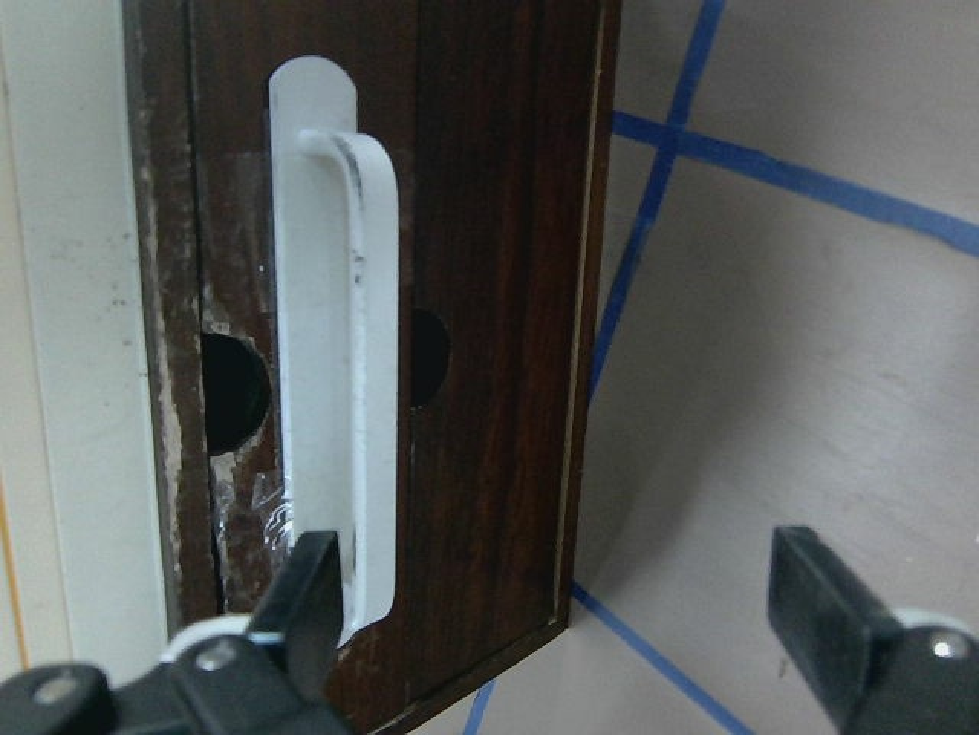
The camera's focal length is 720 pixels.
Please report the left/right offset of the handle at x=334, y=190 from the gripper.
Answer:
2.5 inches left
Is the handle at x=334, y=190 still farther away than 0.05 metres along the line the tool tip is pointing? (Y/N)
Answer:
Y
